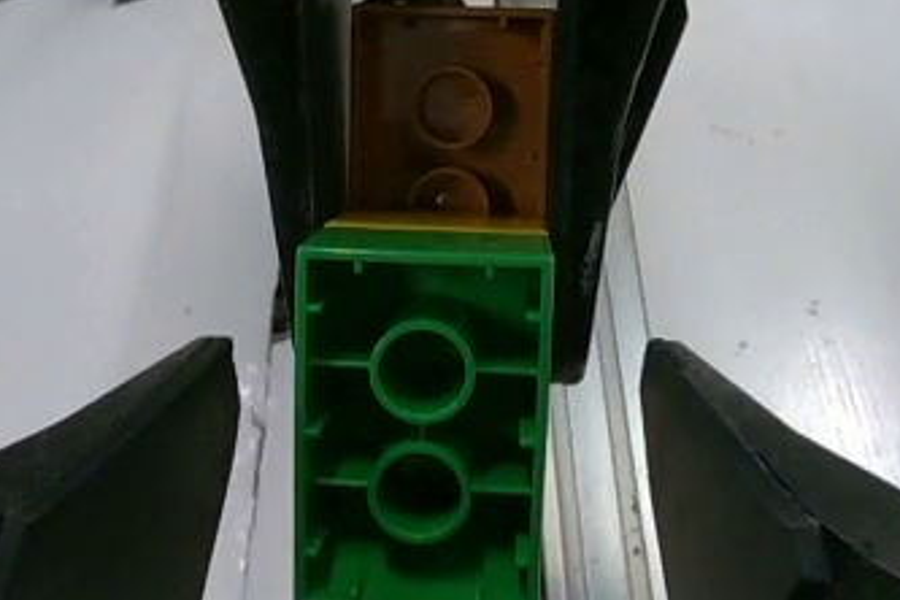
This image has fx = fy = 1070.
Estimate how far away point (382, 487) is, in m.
0.133
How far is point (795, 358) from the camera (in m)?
0.516
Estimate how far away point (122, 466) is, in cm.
10.3
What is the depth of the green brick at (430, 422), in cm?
13.0
